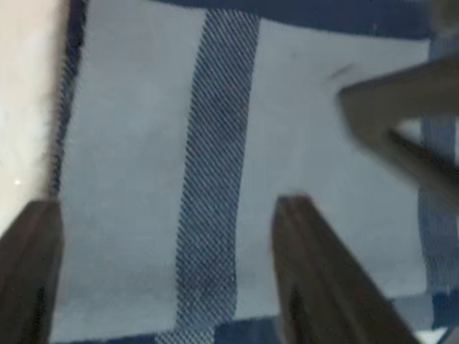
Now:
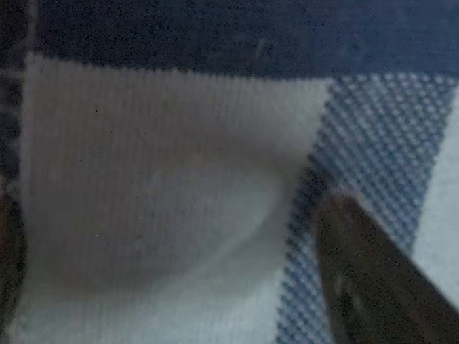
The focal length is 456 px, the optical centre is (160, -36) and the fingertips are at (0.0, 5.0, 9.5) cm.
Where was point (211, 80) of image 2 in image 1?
[159, 4]
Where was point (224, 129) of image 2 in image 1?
[164, 27]
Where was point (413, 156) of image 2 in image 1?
[245, 53]
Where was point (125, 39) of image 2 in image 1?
out of view
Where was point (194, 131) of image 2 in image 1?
[153, 27]
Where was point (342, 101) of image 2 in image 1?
[211, 21]
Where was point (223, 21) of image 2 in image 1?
out of view
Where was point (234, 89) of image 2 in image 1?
[168, 9]
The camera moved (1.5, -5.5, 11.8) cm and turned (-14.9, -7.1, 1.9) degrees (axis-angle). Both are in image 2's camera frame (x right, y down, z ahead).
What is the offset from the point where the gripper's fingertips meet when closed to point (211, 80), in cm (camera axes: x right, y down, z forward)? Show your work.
Same point in image 1: (159, 4)
Lens distortion: small
With the camera's turn undone = (159, 4) rotated by (14.9, 7.1, -1.9) degrees = (216, -117)
Parallax in y = -117 - 80 = -197 px
Pixels from centre = -117 - (-36) = -81 px
Depth = (focal length * move down - pixels from centre * move ahead) / parallax = (456 * (-5.5) - (-81) * 11.8) / (-197) = (-2508 - (-955.8)) / (-197) = -1552.2 / (-197) = 7.9 cm
Right of the camera = (x - centre x) * depth / focal length = (211 - 160) * 7.9 / 456 = 0.9 cm
Down from the camera = (y - centre y) * depth / focal length = (80 - (-36)) * 7.9 / 456 = 2.0 cm
Offset = (right, down, depth) - fingertips = (0.9, 2.0, 7.9) - (0.0, 5.0, 9.5) = (0.9, -3.0, -1.6) cm
Between the fingers? no
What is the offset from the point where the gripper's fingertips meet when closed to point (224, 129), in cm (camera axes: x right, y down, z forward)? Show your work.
Same point in image 1: (164, 27)
Lens distortion: small
With the camera's turn undone = (164, 27) rotated by (14.9, 7.1, -1.9) degrees = (221, -93)
Parallax in y = -93 - 129 = -222 px
Pixels from centre = -93 - (-36) = -57 px
Depth = (focal length * move down - pixels from centre * move ahead) / parallax = (456 * (-5.5) - (-57) * 11.8) / (-222) = (-2508 - (-672.6)) / (-222) = -1835.4 / (-222) = 8.3 cm
Right of the camera ~ 1.2 cm
Down from the camera ~ 2.8 cm
Offset = (right, down, depth) - fingertips = (1.2, 2.8, 8.3) - (0.0, 5.0, 9.5) = (1.2, -2.2, -1.2) cm
Between the fingers? no
